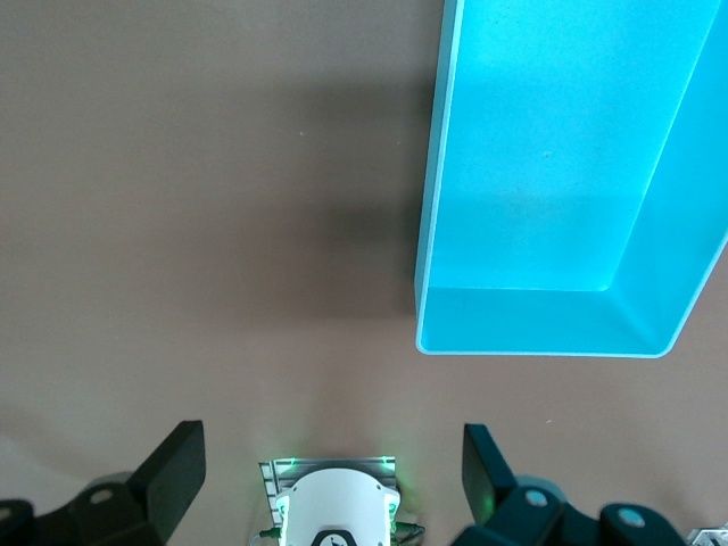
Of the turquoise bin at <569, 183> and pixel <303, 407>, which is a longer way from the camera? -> Pixel <303, 407>
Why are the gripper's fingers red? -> The gripper's fingers aren't red; they are black.
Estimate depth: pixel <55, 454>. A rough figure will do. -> 0.62 m
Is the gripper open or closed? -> The gripper is open, with its two black fingers spread wide apart.
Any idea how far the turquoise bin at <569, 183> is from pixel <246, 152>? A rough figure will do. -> 0.31 m
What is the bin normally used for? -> It is normally used for holding or storing things.
